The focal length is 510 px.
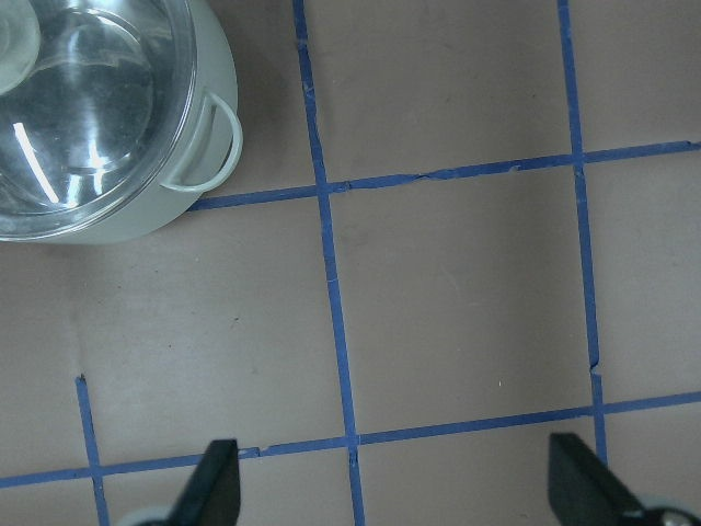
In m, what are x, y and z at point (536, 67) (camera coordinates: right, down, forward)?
(0.162, -0.174, 0.457)

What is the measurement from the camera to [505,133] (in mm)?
461

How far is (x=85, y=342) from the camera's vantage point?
46.9 cm

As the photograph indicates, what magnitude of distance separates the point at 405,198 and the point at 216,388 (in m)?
0.250

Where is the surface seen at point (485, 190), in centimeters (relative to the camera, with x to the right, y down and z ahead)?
(11.8, -6.4, 46.4)

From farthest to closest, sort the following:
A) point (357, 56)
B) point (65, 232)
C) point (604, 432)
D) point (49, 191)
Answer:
1. point (604, 432)
2. point (357, 56)
3. point (49, 191)
4. point (65, 232)

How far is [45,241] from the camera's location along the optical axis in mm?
340

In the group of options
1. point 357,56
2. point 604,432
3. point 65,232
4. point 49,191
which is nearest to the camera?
point 65,232

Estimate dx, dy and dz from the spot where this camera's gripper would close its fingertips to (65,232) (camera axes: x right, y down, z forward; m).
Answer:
(-0.202, -0.078, 0.171)

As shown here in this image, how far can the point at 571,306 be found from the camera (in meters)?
0.474

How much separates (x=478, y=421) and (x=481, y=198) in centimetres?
21.0

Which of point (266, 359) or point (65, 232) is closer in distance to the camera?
point (65, 232)

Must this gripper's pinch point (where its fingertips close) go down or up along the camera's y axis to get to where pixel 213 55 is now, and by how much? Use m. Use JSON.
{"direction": "up", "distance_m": 0.200}

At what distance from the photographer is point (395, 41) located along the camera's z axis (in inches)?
17.85

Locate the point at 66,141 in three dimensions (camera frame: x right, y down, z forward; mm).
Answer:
(-243, -99, 422)

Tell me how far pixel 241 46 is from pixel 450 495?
0.461m

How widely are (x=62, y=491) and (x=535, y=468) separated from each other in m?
0.451

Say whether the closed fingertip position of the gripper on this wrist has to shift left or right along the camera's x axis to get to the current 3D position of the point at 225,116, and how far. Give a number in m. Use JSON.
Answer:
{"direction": "left", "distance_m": 0.106}

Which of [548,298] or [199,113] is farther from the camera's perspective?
[548,298]

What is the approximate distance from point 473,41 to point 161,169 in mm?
297

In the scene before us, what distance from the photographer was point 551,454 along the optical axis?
0.144 metres

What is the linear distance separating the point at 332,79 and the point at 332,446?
0.340 meters

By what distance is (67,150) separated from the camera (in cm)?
42.1

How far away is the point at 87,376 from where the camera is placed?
0.471m

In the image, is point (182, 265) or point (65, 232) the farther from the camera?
point (182, 265)

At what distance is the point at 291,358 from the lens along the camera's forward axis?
1.553ft

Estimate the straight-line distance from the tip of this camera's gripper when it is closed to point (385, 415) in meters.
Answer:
0.331
